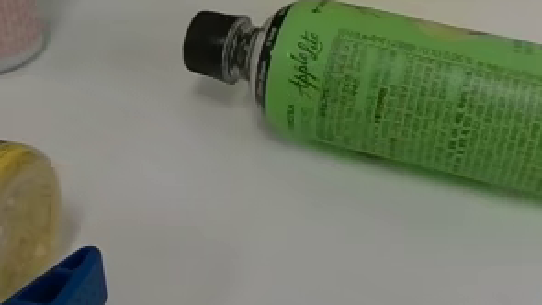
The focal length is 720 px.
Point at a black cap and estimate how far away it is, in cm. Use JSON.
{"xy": [204, 43], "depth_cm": 32.6}
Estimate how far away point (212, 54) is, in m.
0.326
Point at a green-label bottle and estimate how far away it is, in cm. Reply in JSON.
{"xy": [504, 112], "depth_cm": 28.7}
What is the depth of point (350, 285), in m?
0.273
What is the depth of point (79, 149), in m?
0.318
